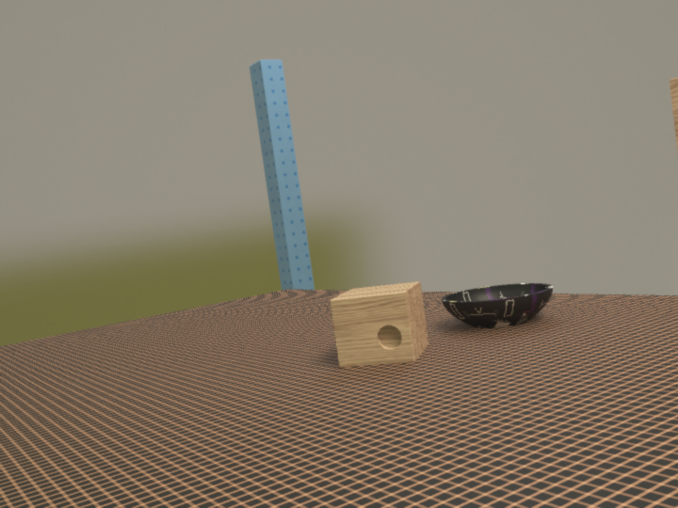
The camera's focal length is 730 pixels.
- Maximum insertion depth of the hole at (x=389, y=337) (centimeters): 0.6
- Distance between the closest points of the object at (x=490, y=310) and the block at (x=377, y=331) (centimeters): 4.7
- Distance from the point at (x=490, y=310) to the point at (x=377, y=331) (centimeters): 13.7
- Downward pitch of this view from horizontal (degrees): 3
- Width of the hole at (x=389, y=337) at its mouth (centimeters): 2.2
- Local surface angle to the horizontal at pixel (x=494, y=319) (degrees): 41
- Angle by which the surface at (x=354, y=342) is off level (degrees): 90
